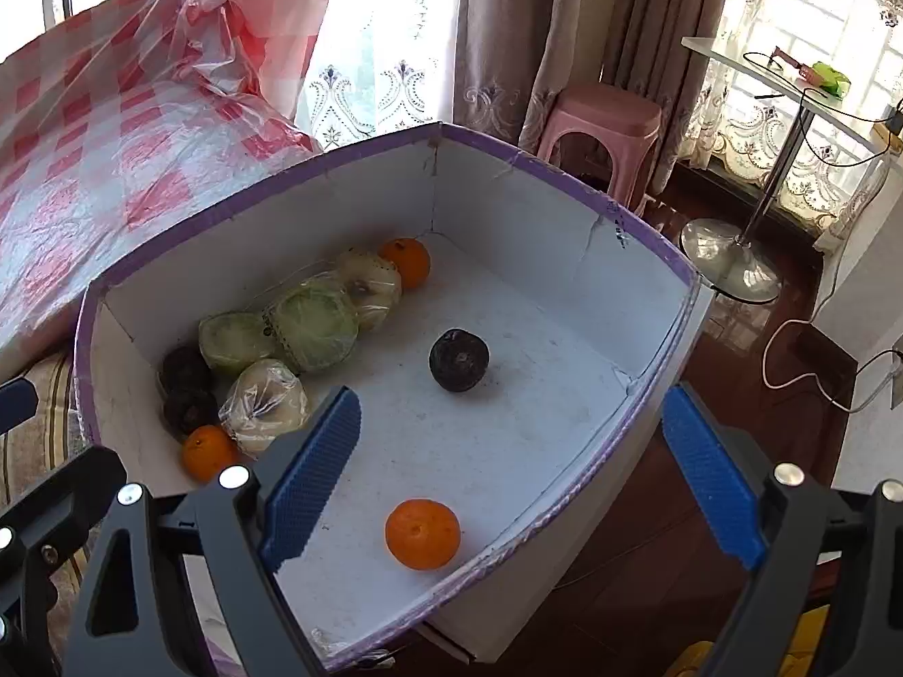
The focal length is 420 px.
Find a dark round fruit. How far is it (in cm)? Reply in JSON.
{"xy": [459, 354], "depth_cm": 27.9}
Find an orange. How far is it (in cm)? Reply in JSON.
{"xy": [421, 529], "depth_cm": 18.6}
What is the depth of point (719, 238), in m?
1.457
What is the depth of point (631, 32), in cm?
123.0
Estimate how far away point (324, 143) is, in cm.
106.0
